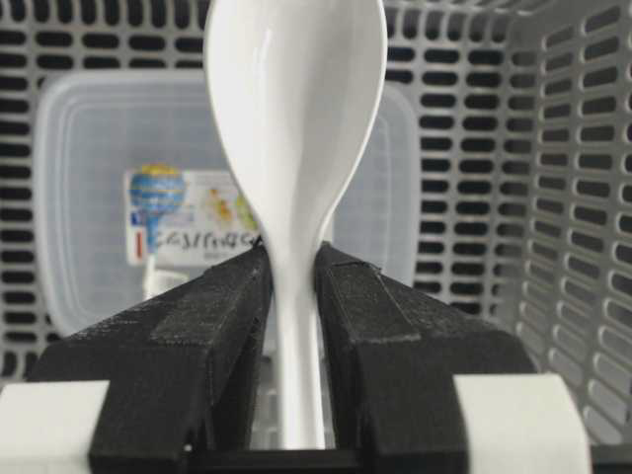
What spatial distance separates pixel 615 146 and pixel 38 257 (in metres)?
0.326

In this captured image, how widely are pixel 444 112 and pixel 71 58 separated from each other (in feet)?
0.835

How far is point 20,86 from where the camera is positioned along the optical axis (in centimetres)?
42.0

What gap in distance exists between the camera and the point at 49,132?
0.343 m

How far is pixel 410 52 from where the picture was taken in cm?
43.0

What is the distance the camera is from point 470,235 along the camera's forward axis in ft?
1.476

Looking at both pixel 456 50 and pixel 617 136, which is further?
pixel 456 50

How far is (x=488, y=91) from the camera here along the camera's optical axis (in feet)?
1.418

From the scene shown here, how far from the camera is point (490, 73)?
43.3 cm

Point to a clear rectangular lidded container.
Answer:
(90, 197)

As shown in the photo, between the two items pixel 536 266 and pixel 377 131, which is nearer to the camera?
pixel 377 131

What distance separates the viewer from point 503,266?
1.495ft

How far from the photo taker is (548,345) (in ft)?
1.343

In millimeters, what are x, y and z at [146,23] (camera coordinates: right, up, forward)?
(-104, 138, 412)

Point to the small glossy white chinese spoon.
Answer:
(294, 128)

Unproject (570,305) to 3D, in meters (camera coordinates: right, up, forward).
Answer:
(0.164, -0.045, 0.386)

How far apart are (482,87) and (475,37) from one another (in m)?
0.034

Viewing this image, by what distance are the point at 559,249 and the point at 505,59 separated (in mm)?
135
